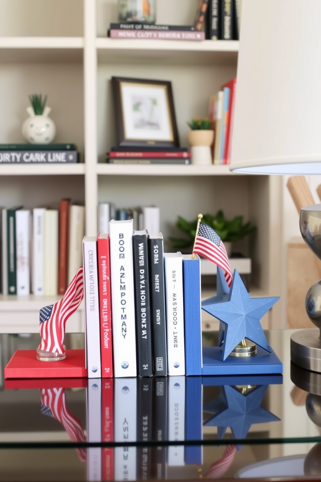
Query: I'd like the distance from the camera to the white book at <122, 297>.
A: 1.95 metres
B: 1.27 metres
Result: B
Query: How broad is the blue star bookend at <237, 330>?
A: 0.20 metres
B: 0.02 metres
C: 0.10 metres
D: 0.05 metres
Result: C
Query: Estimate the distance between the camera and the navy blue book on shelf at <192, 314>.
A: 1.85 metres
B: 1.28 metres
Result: B
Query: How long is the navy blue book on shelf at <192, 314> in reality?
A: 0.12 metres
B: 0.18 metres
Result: B
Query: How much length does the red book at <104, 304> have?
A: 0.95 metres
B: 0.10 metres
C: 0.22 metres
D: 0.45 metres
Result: C
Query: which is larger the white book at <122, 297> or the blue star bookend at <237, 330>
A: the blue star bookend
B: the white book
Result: B
